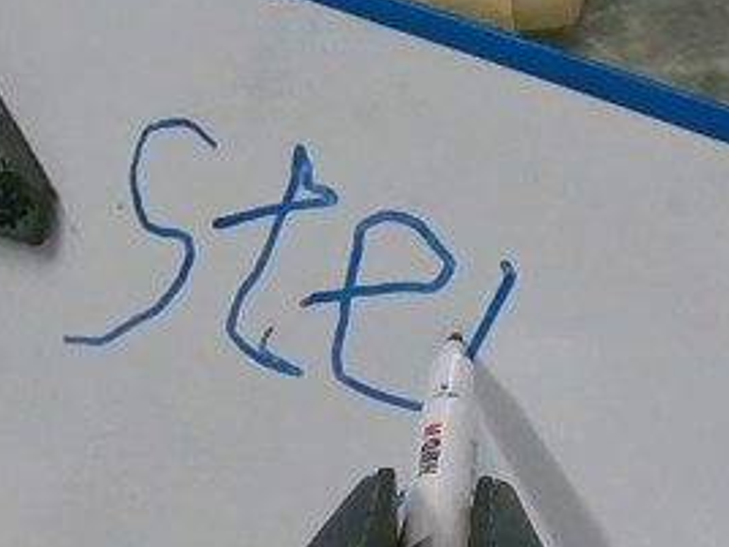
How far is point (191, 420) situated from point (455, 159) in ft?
0.284

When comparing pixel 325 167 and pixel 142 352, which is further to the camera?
pixel 142 352

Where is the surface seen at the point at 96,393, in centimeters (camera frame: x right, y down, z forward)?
(-6.2, 2.8, 25.6)

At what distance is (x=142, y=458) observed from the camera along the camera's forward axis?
0.827ft

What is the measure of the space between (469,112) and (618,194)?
3.3cm

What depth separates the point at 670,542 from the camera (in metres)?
0.192

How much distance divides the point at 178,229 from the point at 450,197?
2.56 inches

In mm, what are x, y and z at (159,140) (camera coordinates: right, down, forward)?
(-43, -28, 238)

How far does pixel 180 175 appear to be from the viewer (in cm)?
23.7

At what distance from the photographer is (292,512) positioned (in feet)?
0.766

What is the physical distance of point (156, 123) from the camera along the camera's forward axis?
238 millimetres

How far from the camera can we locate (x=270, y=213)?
0.746 ft

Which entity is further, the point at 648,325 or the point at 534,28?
the point at 534,28

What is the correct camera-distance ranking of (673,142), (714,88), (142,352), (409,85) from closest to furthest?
(673,142), (409,85), (142,352), (714,88)

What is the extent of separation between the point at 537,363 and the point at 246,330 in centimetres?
6.6

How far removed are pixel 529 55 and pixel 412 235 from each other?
4.1 centimetres

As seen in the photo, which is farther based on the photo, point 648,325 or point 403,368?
point 403,368

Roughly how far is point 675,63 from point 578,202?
343mm

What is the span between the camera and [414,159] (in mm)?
211

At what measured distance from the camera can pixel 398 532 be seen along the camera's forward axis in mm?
137

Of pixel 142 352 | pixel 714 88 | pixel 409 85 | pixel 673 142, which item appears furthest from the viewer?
pixel 714 88

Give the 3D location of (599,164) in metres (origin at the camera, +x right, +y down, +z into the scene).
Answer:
(0.043, -0.020, 0.193)

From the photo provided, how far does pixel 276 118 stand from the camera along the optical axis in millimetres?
224
